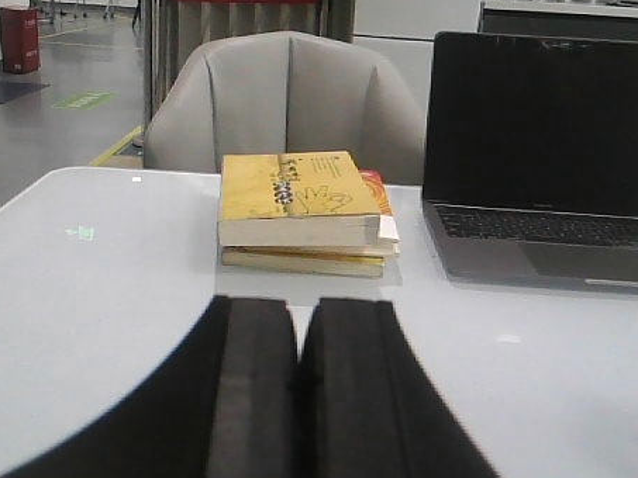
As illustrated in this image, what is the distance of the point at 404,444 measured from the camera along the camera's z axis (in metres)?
0.079

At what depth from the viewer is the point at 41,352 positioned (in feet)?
1.659

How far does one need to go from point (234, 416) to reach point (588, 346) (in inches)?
20.83

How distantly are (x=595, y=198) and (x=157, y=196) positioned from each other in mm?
527

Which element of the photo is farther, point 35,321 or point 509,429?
point 35,321

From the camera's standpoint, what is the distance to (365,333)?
10.3 centimetres

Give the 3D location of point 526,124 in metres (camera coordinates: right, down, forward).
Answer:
(0.245, -0.136, 0.820)

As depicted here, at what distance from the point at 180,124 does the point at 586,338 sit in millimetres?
723

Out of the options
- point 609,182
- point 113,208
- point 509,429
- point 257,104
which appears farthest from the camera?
point 257,104

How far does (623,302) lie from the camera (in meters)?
0.634

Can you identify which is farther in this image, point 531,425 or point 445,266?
point 445,266

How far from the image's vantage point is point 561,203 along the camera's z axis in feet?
2.756

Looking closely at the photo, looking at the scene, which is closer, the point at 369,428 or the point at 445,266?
the point at 369,428

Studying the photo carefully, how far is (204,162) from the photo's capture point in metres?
1.127

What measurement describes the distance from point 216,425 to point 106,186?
32.25 inches

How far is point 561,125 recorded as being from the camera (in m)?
0.820

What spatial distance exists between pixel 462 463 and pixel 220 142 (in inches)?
43.36

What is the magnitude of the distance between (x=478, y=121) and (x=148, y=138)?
52.4 cm

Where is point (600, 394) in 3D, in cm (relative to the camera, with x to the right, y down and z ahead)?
(19.6, 10.7, 49.8)

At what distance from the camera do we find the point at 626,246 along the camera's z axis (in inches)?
29.14

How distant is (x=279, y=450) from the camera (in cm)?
7.8

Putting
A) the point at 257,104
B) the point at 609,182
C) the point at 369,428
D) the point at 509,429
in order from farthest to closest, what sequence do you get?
the point at 257,104 > the point at 609,182 > the point at 509,429 > the point at 369,428

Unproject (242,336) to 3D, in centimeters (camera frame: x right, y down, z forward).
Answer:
(-1.1, 1.4, 10.2)
